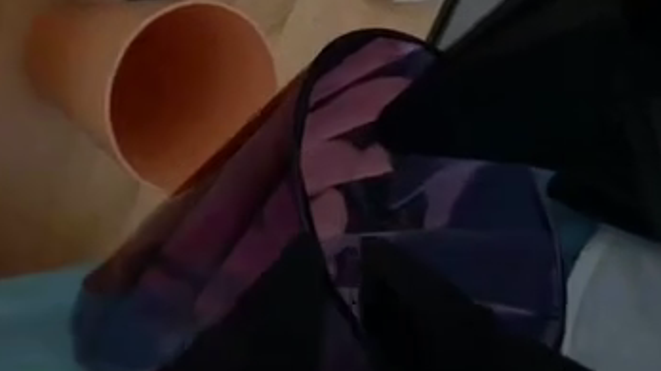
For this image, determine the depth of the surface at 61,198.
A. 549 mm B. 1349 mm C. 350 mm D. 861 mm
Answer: C
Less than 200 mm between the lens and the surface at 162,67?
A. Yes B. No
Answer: B
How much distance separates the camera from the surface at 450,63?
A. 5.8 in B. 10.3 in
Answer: A
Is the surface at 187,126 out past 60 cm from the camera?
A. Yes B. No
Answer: B
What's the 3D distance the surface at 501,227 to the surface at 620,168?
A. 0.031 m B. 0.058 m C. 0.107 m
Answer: A
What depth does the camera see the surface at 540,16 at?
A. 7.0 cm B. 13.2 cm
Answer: B
